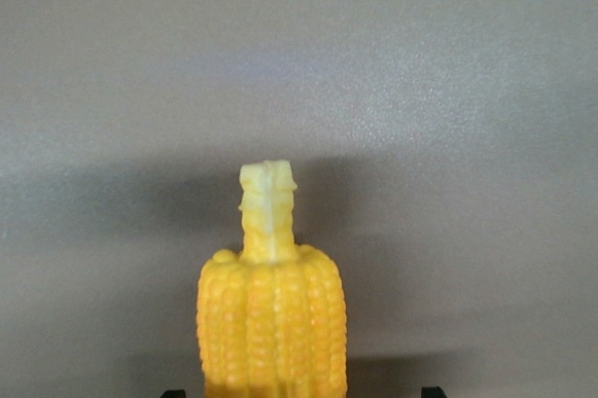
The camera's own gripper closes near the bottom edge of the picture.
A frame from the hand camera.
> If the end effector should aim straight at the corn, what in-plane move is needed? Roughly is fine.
1cm left / 5cm up
